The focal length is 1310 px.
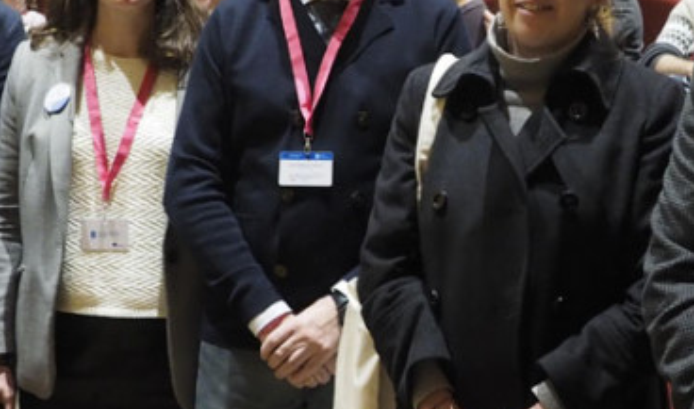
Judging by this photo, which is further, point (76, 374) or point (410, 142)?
point (76, 374)

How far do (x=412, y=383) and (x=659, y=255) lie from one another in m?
0.34

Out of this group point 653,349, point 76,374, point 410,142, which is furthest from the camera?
point 76,374

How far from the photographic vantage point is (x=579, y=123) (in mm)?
1539

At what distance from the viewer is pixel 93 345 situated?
1968mm

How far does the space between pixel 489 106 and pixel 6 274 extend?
32.7 inches

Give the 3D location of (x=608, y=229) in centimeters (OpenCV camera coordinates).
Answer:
(30, 3, 150)

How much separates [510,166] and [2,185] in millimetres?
891

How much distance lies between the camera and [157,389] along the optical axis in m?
1.98

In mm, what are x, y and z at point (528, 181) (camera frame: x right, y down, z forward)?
(210, -26, 1513)

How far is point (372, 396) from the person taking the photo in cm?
165

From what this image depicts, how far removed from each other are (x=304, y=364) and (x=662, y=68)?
1810 millimetres

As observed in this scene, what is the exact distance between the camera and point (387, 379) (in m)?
1.65

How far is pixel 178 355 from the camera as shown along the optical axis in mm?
1957

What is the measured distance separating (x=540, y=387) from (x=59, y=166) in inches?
33.9

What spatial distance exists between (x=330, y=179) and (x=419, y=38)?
252 millimetres

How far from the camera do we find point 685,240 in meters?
1.35

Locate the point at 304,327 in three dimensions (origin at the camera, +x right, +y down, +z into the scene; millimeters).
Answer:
(-56, 163, 1753)

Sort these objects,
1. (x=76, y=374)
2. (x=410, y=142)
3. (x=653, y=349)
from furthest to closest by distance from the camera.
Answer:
(x=76, y=374), (x=410, y=142), (x=653, y=349)

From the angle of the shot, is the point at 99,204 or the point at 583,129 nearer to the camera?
the point at 583,129

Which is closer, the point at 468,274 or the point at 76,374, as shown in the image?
the point at 468,274

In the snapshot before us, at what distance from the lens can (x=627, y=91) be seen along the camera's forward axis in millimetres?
1548

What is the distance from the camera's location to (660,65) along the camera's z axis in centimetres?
328
